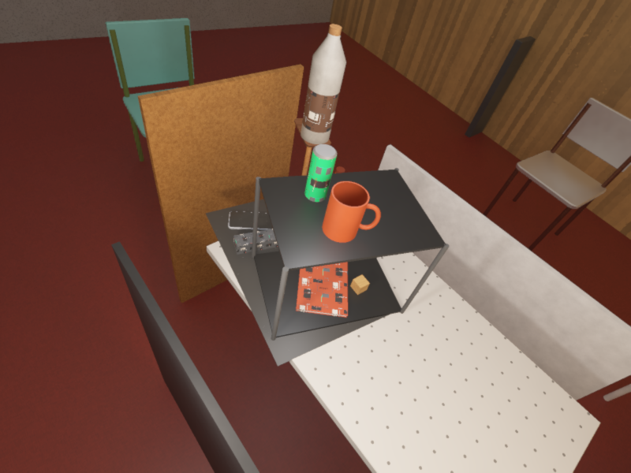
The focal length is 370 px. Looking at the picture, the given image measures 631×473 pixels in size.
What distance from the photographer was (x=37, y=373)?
60.04 inches

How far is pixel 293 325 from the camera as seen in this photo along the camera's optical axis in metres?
0.997

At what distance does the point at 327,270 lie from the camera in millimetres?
1127

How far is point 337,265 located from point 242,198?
64.3 cm

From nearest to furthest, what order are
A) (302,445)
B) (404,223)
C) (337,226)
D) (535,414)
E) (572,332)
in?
(337,226), (404,223), (535,414), (572,332), (302,445)

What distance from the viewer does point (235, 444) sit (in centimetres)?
66.9

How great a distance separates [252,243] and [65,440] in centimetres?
109.4

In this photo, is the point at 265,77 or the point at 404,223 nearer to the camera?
the point at 404,223

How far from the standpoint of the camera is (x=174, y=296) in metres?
1.853

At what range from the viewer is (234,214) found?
1.228 metres

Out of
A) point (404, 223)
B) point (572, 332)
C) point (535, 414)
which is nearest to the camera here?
point (404, 223)

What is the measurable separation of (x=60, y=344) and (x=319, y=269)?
4.217 feet

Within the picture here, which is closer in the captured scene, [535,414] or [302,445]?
[535,414]

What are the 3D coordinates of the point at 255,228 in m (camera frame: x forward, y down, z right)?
(1.033, -0.023, -0.167)

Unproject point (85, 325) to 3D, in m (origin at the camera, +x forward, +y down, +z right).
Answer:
(1.685, 0.409, -1.050)

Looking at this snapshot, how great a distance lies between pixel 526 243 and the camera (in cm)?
256.0

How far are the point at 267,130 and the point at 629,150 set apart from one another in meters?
2.163

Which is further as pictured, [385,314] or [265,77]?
[265,77]

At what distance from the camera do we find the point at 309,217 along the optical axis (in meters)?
0.848

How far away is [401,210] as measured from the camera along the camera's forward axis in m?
0.917

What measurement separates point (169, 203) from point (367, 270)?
756mm

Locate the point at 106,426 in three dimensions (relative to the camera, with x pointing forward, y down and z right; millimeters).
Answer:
(1443, 742, -819)

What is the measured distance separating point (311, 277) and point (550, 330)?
2.749ft
